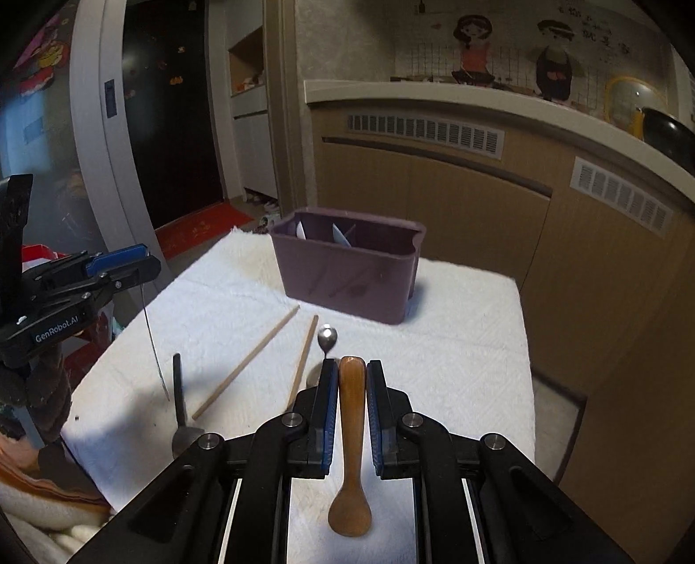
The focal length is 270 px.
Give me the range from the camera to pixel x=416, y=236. Approx. 31.8 cm.
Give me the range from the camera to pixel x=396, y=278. Approx. 30.0 cm.
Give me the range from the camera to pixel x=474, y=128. Approx. 58.1 cm.
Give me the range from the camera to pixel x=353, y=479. Approx. 11.3 cm.
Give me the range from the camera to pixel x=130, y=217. Approx. 72.4 cm.
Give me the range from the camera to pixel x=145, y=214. Approx. 78.6 cm.
